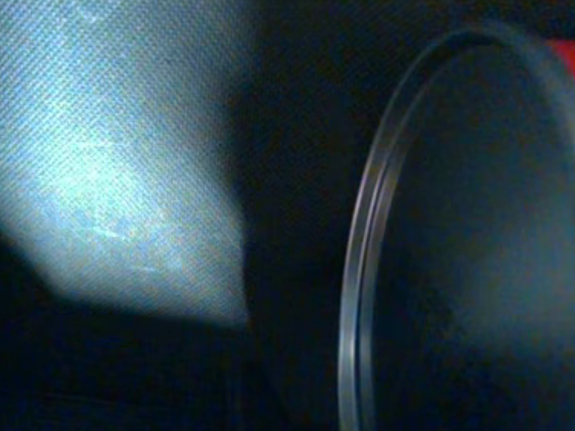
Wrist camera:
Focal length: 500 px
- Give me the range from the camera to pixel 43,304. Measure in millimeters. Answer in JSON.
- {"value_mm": 101}
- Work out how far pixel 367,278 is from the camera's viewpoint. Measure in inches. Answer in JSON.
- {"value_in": 4.0}
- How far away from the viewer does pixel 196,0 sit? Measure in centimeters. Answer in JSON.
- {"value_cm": 8.0}
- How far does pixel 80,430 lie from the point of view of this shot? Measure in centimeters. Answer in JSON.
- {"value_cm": 10.5}
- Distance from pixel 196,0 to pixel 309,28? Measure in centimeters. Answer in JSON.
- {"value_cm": 1.9}
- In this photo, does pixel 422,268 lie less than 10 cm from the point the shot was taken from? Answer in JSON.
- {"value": true}
